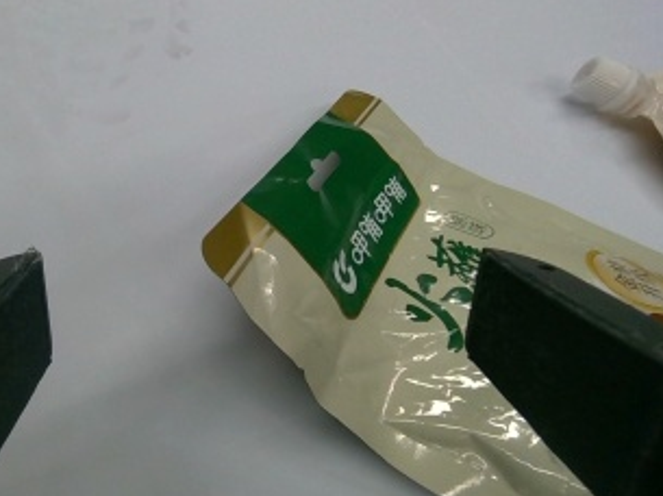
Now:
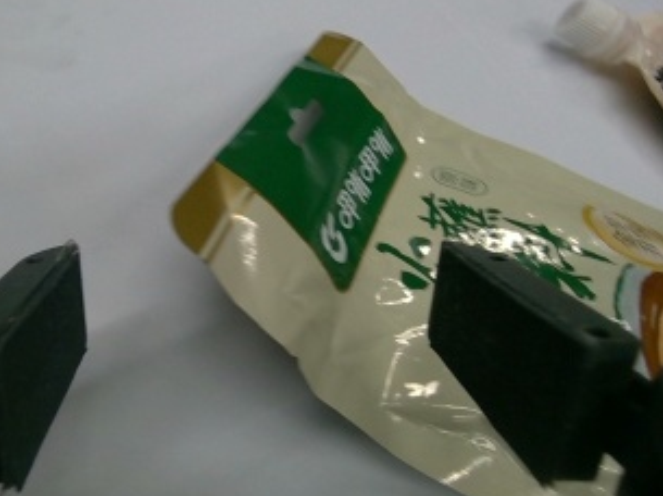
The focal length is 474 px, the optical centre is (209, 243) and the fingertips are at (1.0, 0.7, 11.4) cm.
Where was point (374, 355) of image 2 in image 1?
[377, 376]
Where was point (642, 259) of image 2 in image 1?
[642, 302]
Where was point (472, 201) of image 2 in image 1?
[479, 243]
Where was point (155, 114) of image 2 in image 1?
[195, 161]
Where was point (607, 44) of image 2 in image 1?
[621, 100]
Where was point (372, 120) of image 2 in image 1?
[388, 169]
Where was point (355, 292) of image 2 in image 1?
[362, 320]
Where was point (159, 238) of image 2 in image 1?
[193, 265]
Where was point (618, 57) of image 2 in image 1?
[633, 112]
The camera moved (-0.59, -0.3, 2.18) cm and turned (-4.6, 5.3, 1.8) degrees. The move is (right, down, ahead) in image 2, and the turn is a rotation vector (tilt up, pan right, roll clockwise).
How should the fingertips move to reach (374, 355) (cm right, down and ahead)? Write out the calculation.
Same point in image 1: (377, 376)
Lens distortion: small
Corrected for the turn = (377, 376) rotated by (4.6, -5.3, -1.8) degrees = (330, 328)
Disparity in x = 330 - 374 = -44 px
Pixels from centre = 330 - 209 = 121 px
Depth = (focal length * move right - pixels from centre * move ahead) / disparity = (474 * (-0.59) - 121 * 2.18) / (-44) = (-279.66 - 263.78) / (-44) = -543.44 / (-44) = 12.4 cm
Right of the camera = (x - centre x) * depth / focal length = (374 - 209) * 12.4 / 474 = 4.3 cm
Down from the camera = (y - centre y) * depth / focal length = (355 - 243) * 12.4 / 474 = 2.9 cm
From the fingertips = (right, down, depth) - fingertips = (4.3, 2.9, 12.4) - (1.0, 0.7, 11.4) = (3.3, 2.2, 1.0) cm
Would closing now pinch that exact spot? no
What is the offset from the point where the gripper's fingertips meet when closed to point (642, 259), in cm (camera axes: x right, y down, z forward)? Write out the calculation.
Same point in image 1: (642, 302)
Lens distortion: small
Corrected for the turn = (642, 302) rotated by (4.6, -5.3, -1.8) degrees = (567, 249)
Disparity in x = 567 - 642 = -75 px
Pixels from centre = 567 - 209 = 358 px
Depth = (focal length * move right - pixels from centre * move ahead) / disparity = (474 * (-0.59) - 358 * 2.18) / (-75) = (-279.66 - 780.44) / (-75) = -1060.1 / (-75) = 14.1 cm
Right of the camera = (x - centre x) * depth / focal length = (642 - 209) * 14.1 / 474 = 12.9 cm
Down from the camera = (y - centre y) * depth / focal length = (259 - 243) * 14.1 / 474 = 0.5 cm
From the fingertips = (right, down, depth) - fingertips = (12.9, 0.5, 14.1) - (1.0, 0.7, 11.4) = (11.9, -0.2, 2.7) cm
Would closing now pinch that exact spot? no
